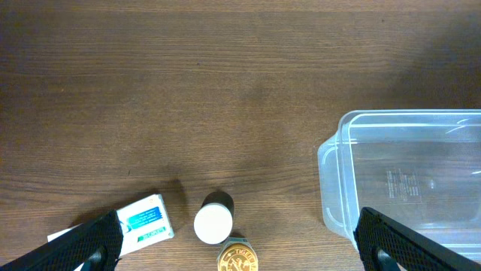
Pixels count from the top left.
How much lateral travel brings the tool tip in line with the container at (400,156), in meters? Return JSON. Positive means left. Answer: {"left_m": -0.21}
Robot, how far forward along the gripper's pointing direction is the container at (400,156) from your fingertips, in meters? Return JSON. Answer: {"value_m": 0.21}
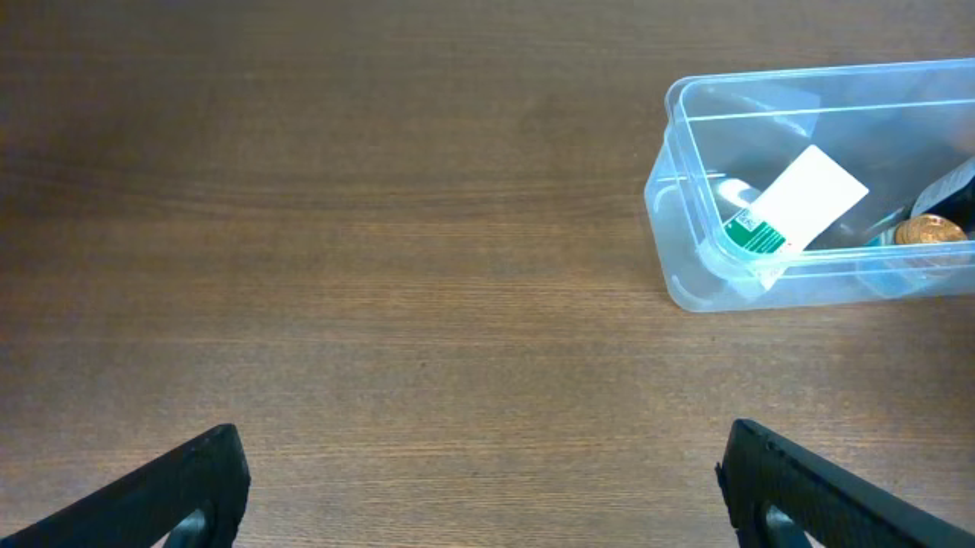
How much lateral travel brings the tool tip in line with the dark bottle, in meters? Return JSON. Positive means left. Answer: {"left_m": -0.32}
Robot, how far forward along the gripper's pointing direction is the dark bottle from your fingertips, in meters? Return JSON. Answer: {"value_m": 0.26}
